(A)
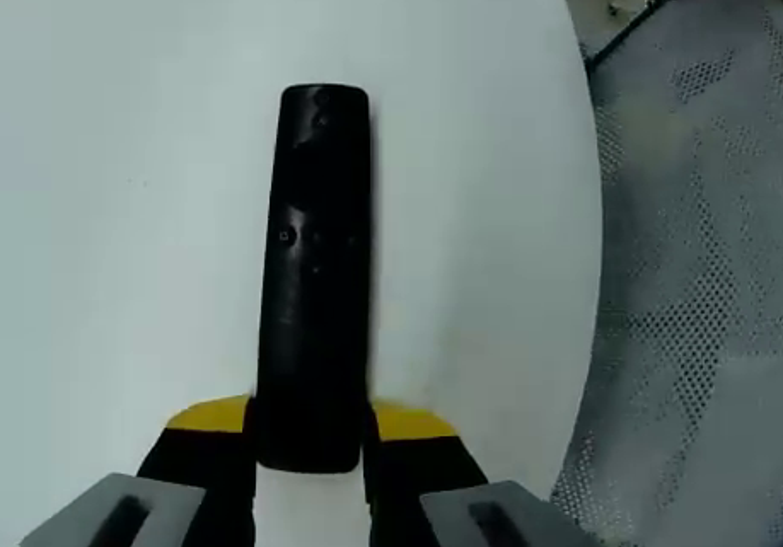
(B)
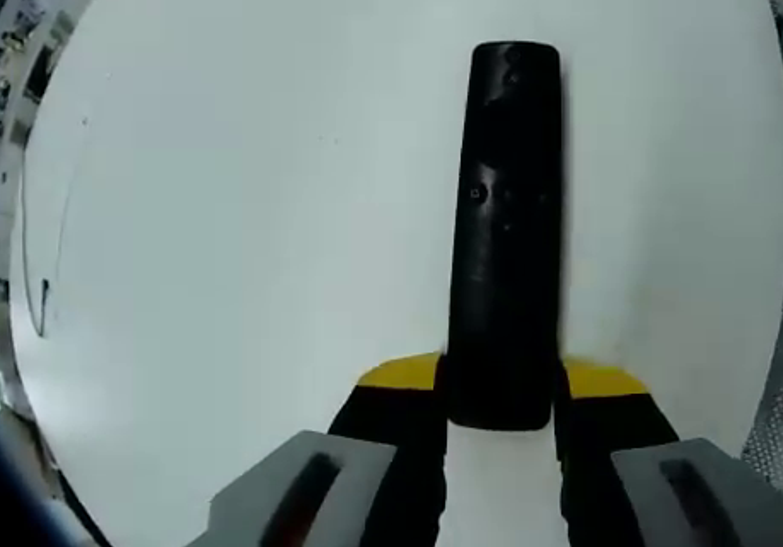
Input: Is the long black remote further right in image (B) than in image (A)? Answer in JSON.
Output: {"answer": "yes"}
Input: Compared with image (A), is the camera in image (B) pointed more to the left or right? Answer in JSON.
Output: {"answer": "left"}
